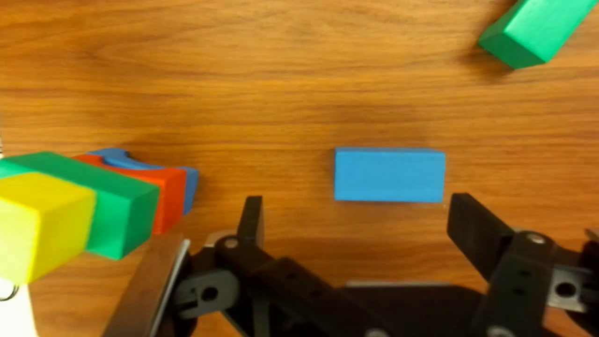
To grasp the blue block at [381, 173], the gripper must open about 0.03 m.
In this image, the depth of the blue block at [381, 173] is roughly 0.19 m.
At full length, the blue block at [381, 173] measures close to 0.06 m.
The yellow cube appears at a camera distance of 0.12 m.
